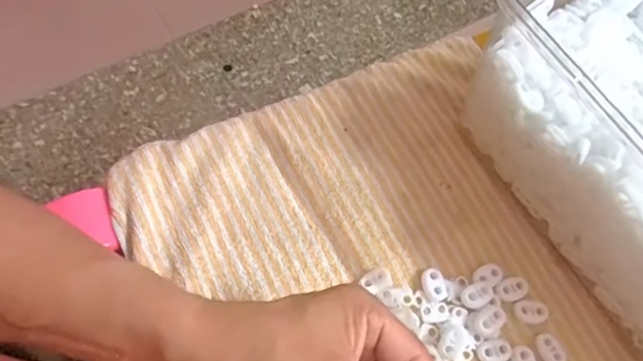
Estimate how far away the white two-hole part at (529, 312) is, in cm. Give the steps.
Opposite edges: (514, 311), (549, 311)
Physical size ≈ 2.3 cm
Size in the image = 549 - 514 = 35 px
Focal length ≈ 500 px
Distance = focal length × physical size / size in the image = 500 × 2.3 / 35 = 32.9 cm
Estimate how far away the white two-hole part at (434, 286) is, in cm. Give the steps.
Opposite edges: (429, 268), (438, 301)
Physical size ≈ 2.3 cm
Size in the image = √((438 - 429)² + (301 - 268)²) = 34 px
Distance = focal length × physical size / size in the image = 500 × 2.3 / 34 = 33.8 cm
